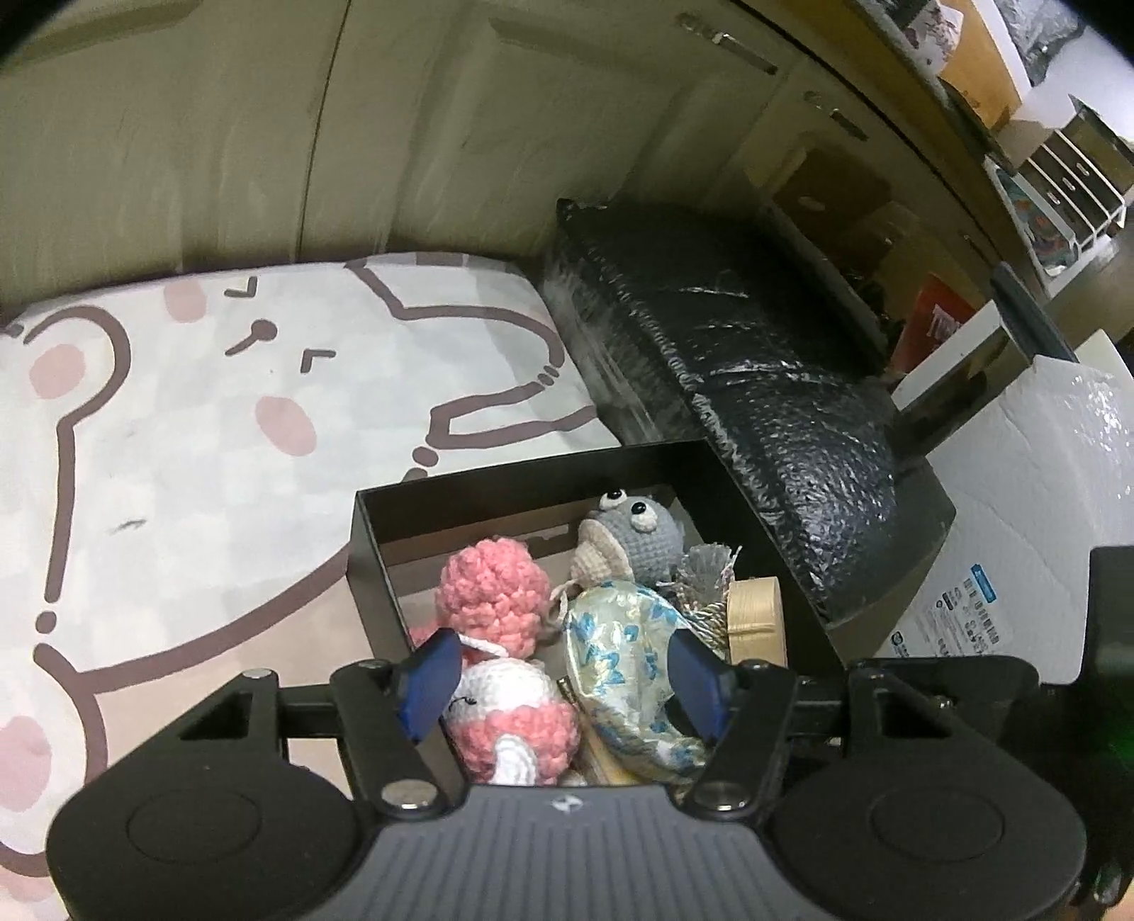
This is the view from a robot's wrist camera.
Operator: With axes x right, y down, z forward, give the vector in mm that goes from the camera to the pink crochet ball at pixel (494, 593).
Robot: (-29, 28, 202)
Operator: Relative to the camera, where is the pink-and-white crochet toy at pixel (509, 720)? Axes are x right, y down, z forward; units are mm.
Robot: (-20, 69, 172)
